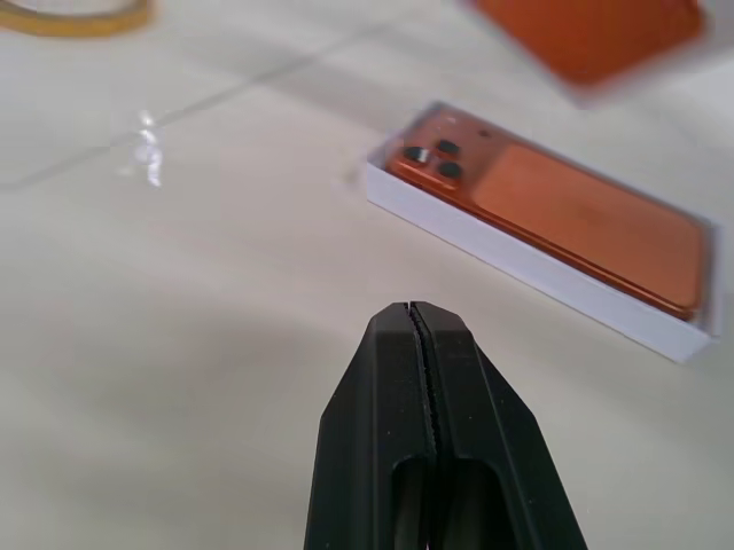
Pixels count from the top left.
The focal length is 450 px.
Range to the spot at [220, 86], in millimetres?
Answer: I'd estimate 277 millimetres.
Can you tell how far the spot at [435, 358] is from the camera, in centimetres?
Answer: Estimated at 7.2 centimetres.
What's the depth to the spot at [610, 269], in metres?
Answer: Roughly 0.194 metres from the viewpoint.
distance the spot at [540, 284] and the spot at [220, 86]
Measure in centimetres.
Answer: About 22.0 centimetres apart.
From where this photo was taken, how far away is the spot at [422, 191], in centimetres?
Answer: I'd estimate 21.2 centimetres.
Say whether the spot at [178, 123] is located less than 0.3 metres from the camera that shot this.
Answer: yes
